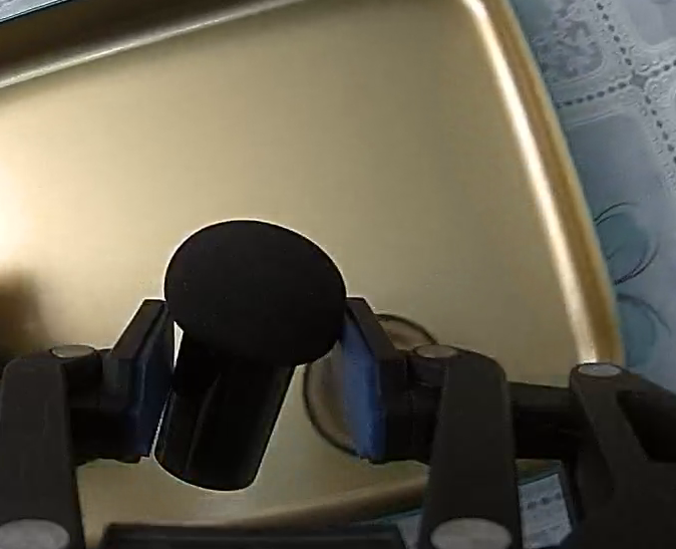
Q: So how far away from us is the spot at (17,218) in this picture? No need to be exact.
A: around 29 centimeters
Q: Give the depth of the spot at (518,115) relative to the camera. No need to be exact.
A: around 27 centimeters
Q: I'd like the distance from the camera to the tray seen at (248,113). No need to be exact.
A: around 29 centimeters
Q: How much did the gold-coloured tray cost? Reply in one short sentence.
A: I can't tell the tray's price from this photo.
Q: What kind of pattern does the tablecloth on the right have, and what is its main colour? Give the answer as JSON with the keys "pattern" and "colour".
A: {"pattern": "lace-like", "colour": "light blue"}
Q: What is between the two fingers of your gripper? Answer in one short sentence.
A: A black object with a rounded top and a cylindrical lower part is between the fingers.
